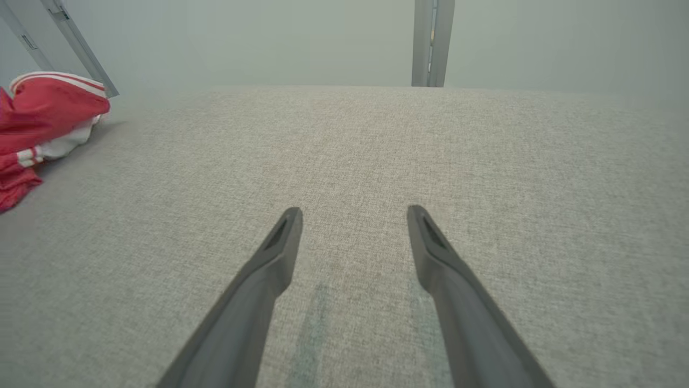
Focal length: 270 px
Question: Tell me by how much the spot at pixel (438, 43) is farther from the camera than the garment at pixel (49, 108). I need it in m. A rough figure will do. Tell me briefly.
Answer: Around 0.31 m, I think.

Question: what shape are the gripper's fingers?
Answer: they're long and narrow, getting thinner toward the tips with a slight bend along the way.

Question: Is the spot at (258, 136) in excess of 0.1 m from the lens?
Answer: yes

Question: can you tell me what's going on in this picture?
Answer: two dark gripper fingers reach out over a mostly empty, speckled grey surface, with a crumpled red and white piece of fabric off to the left and pale panels behind.

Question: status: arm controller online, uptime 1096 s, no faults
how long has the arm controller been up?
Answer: 1096 s

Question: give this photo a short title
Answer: gripper over a bare grey surface

